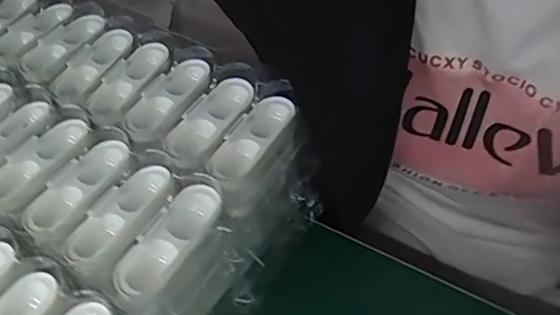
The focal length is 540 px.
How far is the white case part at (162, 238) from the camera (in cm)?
25.9
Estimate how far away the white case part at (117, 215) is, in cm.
27.5
